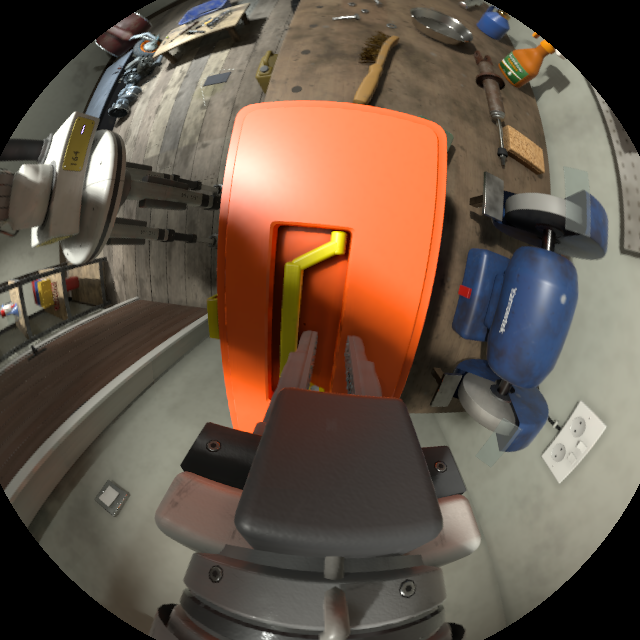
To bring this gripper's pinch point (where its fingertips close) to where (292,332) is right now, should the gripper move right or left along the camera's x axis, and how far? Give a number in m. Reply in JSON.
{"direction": "left", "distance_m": 0.032}

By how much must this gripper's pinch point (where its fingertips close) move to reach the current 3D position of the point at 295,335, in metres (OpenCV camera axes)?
(-0.030, -0.005, 0.018)

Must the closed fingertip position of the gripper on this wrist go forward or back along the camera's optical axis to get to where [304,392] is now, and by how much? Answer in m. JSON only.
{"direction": "back", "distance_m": 0.120}

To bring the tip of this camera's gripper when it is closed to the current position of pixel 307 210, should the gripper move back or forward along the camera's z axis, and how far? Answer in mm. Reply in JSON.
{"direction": "back", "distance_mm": 18}

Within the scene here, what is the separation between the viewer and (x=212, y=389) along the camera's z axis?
2.481 ft

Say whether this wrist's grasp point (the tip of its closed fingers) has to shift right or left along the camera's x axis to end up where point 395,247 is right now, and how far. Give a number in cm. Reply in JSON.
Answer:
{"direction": "right", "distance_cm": 5.0}

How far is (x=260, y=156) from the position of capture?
135 mm

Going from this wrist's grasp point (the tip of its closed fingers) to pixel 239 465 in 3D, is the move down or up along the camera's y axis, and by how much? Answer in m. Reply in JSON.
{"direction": "down", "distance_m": 0.020}

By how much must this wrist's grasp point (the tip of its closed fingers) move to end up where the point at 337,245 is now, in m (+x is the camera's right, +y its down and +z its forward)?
(0.004, -0.075, -0.009)

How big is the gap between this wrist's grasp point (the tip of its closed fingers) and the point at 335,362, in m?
0.032

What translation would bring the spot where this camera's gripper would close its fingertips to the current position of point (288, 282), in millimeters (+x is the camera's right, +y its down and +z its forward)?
(-34, -48, 2)

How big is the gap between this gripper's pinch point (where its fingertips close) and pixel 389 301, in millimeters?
58

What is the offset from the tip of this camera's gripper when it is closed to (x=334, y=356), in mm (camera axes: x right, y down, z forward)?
(5, 16, 34)

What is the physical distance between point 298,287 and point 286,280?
11 mm

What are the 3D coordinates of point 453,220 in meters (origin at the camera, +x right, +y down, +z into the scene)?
(0.218, -0.162, 0.281)

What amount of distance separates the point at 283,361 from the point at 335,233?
0.393 ft

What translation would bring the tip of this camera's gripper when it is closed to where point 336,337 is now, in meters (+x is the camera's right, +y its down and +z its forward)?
(0.006, -0.002, 0.033)

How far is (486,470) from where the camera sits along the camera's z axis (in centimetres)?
36.2

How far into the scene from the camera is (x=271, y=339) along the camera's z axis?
205 mm
